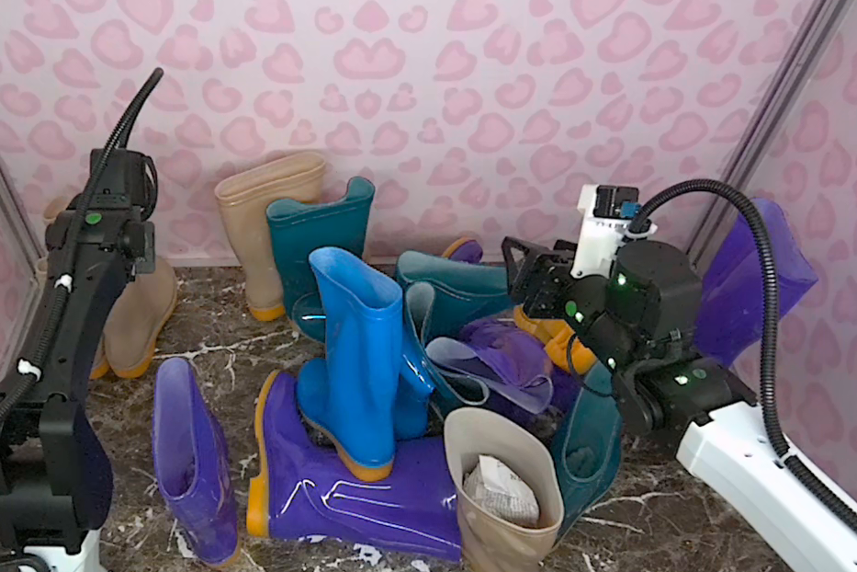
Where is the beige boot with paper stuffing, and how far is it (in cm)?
(506, 468), 74.8 cm
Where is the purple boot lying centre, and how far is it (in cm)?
(299, 490), 87.7 cm
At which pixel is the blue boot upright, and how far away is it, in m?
(366, 393), 0.810 m
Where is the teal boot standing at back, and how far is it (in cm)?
(298, 228), 94.2 cm
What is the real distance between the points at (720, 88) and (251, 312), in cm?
79.5
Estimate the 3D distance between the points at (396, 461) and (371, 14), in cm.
60.3
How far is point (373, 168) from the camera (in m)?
1.128
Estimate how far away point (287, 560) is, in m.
0.893
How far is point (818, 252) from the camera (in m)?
0.968
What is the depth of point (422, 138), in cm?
108.5
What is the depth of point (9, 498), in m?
0.548
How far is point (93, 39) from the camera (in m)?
0.957
